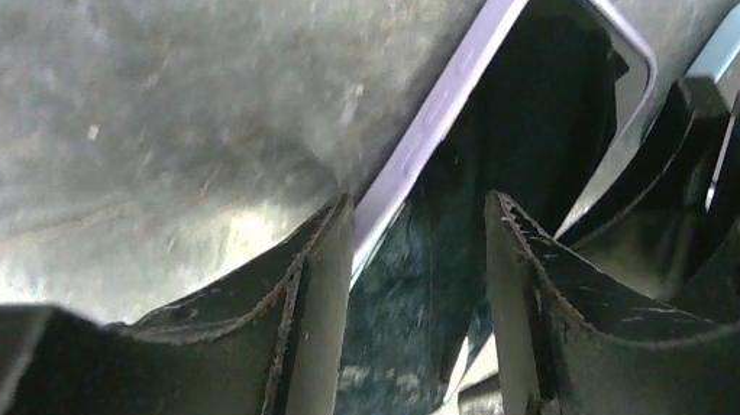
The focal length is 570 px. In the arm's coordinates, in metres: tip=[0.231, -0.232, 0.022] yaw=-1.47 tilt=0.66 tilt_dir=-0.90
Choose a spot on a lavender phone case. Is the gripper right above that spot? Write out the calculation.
Lavender phone case: pixel (453, 78)
Going straight down, the gripper lands at: (405, 196)
Offset right in the image ≈ 0.018 m
Offset up in the image ≈ 0.029 m
Image right, in the arm's axes = (cos(yaw), sin(yaw)) = (cos(-1.47), sin(-1.47)) = (0.101, -0.995)
Image up, in the arm's axes = (-sin(yaw), cos(yaw)) = (0.995, 0.101)
Move = offset right × image right + offset up × image up = 0.018 × (0.101, -0.995) + 0.029 × (0.995, 0.101) = (0.031, -0.015) m
Target = tip + move = (0.231, -0.232) + (0.031, -0.015) = (0.262, -0.247) m
Distance to move = √(0.031² + (-0.015)²) = 0.034 m
Lined up (within 0.02 m)? 0.034 ≥ 0.02, so no
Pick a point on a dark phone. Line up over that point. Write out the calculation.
Dark phone: pixel (535, 123)
Going straight down, the gripper lands at: (405, 196)
Offset right in the image ≈ 0.044 m
Offset up in the image ≈ 0.010 m
Image right, in the arm's axes = (cos(yaw), sin(yaw)) = (cos(-1.47), sin(-1.47)) = (0.101, -0.995)
Image up, in the arm's axes = (-sin(yaw), cos(yaw)) = (0.995, 0.101)
Move = offset right × image right + offset up × image up = 0.044 × (0.101, -0.995) + 0.010 × (0.995, 0.101) = (0.014, -0.043) m
Target = tip + move = (0.231, -0.232) + (0.014, -0.043) = (0.245, -0.275) m
Distance to move = √(0.014² + (-0.043)²) = 0.045 m
Lined up already (within 0.02 m)? 0.045 ≥ 0.02, so no
